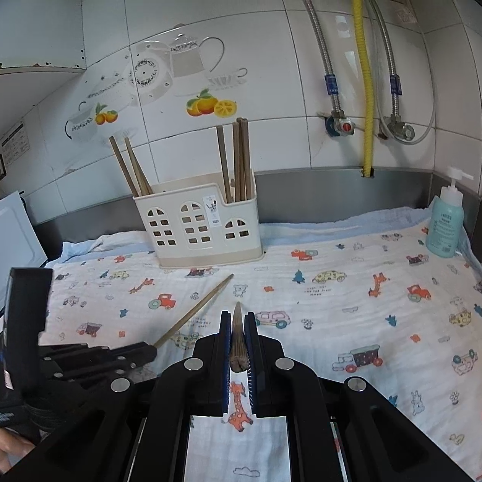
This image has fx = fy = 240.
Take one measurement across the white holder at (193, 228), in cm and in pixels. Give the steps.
Real span: about 15.7 cm
Edges: (193, 177), (205, 267)
Span in pixels = sqrt((205 - 193)^2 + (267 - 177)^2) = 91 px
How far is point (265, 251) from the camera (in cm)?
41.2
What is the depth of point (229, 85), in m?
0.364
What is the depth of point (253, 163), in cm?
45.1
